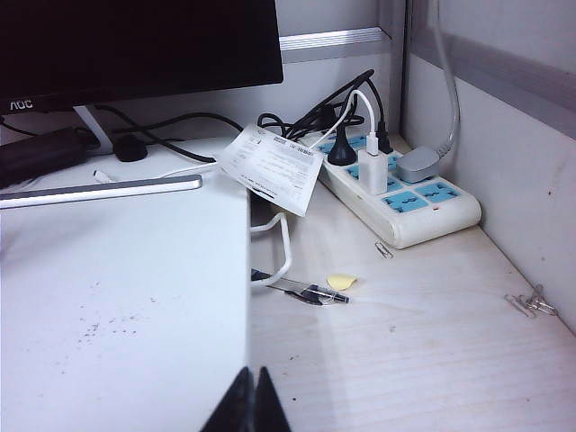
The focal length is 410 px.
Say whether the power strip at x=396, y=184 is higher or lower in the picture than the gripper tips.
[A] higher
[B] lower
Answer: A
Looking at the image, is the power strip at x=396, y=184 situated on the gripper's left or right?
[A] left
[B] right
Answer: B
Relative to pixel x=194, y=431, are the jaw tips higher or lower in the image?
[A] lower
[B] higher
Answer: B
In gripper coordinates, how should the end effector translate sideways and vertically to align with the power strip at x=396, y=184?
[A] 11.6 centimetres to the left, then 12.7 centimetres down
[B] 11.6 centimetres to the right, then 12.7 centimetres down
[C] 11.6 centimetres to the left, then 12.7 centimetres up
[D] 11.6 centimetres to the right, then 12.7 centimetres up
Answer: B
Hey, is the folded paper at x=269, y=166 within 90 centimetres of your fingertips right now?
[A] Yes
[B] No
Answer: A
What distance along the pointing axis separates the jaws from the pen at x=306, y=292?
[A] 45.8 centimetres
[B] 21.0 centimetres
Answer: B
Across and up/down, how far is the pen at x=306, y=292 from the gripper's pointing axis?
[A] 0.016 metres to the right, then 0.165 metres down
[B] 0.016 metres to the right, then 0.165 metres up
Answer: A
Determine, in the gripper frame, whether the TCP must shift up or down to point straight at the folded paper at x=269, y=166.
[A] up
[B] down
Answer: B
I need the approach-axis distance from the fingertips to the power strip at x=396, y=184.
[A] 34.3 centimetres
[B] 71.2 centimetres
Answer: A
